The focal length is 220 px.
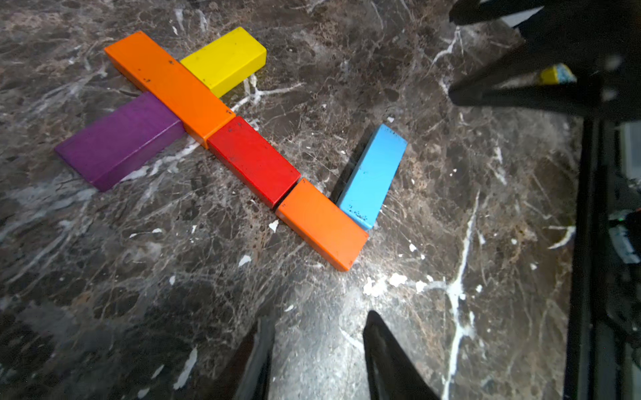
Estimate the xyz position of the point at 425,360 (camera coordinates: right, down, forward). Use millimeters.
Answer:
(77, 109, 156)

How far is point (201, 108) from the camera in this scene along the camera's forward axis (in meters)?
0.15

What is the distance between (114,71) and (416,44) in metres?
0.30

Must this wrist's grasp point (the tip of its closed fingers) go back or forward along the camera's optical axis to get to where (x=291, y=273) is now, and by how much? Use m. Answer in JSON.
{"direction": "forward", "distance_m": 0.055}

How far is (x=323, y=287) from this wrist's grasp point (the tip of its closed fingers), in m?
0.06

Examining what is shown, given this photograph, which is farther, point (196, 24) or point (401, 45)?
point (401, 45)

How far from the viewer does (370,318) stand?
0.286 ft

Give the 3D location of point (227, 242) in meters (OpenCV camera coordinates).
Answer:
(-0.057, 0.030, 0.145)

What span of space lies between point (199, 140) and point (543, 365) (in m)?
0.31

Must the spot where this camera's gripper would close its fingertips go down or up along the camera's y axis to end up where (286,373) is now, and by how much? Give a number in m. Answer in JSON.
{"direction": "down", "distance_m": 0.048}

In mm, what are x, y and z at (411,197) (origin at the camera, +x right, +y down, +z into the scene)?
(85, 3, 198)

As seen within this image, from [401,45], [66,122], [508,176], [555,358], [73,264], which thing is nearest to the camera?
[73,264]

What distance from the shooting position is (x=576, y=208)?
255 millimetres

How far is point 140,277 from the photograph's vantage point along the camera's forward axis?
0.416 ft

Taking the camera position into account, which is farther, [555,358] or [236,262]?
[555,358]

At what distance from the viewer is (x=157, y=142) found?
14.4 cm

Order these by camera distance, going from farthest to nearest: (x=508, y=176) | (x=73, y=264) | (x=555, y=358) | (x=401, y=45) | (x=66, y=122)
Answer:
(x=401, y=45)
(x=508, y=176)
(x=555, y=358)
(x=66, y=122)
(x=73, y=264)

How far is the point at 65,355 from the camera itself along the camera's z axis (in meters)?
0.11

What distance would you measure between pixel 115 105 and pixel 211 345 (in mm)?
160

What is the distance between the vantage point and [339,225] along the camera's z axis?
0.15m

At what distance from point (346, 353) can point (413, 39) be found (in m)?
0.32

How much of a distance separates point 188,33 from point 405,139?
20.9 centimetres

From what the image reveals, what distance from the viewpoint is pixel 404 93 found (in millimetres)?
237

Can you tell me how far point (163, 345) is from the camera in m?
0.12

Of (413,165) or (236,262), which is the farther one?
(413,165)

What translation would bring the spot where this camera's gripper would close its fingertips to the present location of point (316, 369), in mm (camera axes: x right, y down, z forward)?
(1, 50, 41)

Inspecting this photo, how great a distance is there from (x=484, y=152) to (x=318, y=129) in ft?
0.61
